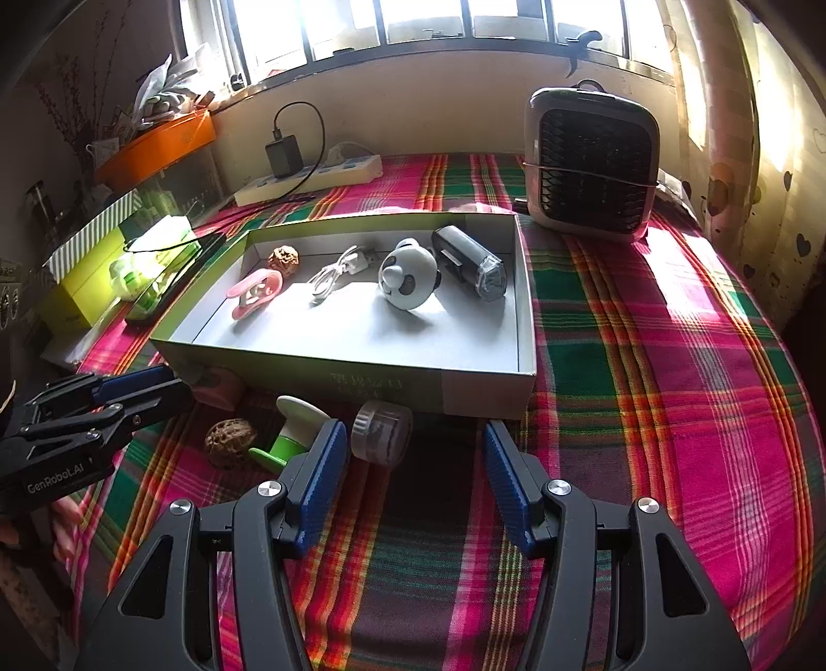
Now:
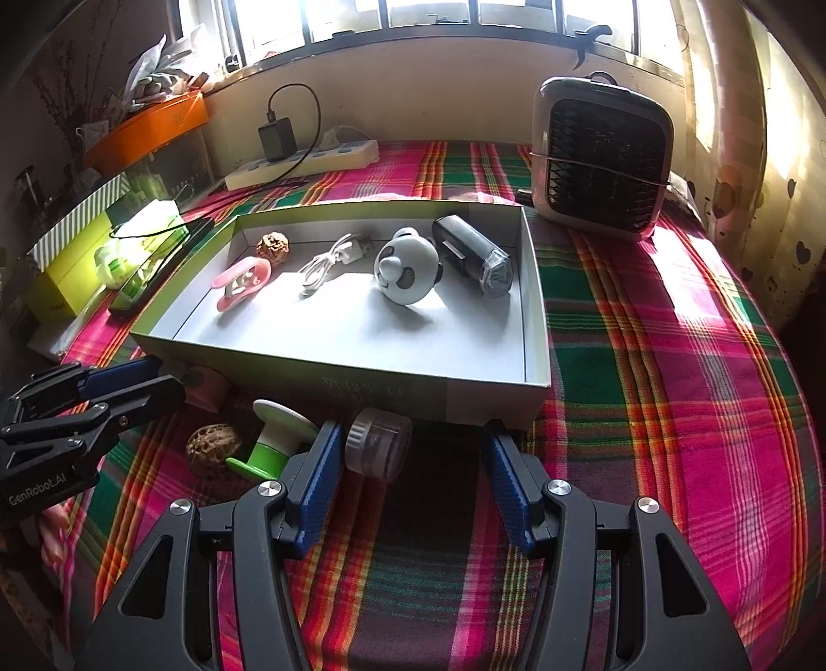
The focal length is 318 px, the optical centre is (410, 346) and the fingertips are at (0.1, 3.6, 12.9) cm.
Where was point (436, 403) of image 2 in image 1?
[433, 394]
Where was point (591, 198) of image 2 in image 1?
[583, 203]
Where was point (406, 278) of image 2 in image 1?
[407, 285]
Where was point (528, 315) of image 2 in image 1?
[521, 315]
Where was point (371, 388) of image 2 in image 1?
[374, 381]
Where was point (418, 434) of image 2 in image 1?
[418, 424]
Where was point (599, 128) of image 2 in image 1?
[586, 135]
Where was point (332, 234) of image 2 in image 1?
[338, 246]
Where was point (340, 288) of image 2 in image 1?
[347, 296]
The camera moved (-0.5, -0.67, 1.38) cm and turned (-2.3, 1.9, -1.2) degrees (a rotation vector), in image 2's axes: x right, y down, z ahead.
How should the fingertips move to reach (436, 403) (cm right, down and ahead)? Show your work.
In image 1: (433, 394)
Lens distortion: small
With the camera's turn undone = (433, 394) rotated by (2.3, -1.9, 1.2) degrees = (421, 381)
Disparity in y = 381 − 403 = -22 px
Pixels from centre = 381 − 346 = 35 px
Depth = (focal length × move down − pixels from centre × move ahead) ÷ disparity = (318 × (-0.67) − 35 × 1.38) ÷ (-22) = (-213.06 − 48.3) ÷ (-22) = -261.36 ÷ (-22) = 11.9 cm
Right of the camera = (x − centre x) × depth ÷ focal length = (436 − 410) × 11.9 ÷ 318 = 1.0 cm
Down from the camera = (y − centre y) × depth ÷ focal length = (403 − 346) × 11.9 ÷ 318 = 2.1 cm
Offset = (right, down, depth) − fingertips = (1.0, 2.1, 11.9) − (0.1, 3.6, 12.9) = (0.9, -1.5, -1.0) cm
Between the fingers? maybe
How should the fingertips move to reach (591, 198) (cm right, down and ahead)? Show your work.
In image 1: (583, 203)
Lens distortion: too large to triangulate
Estimated depth ≈ 20.1 cm
Right of the camera ≈ 14.3 cm
Down from the camera ≈ -11.6 cm
Offset = (right, down, depth) − fingertips = (14.3, -11.6, 20.1) − (0.1, 3.6, 12.9) = (14.2, -15.2, 7.2) cm
Between the fingers? no
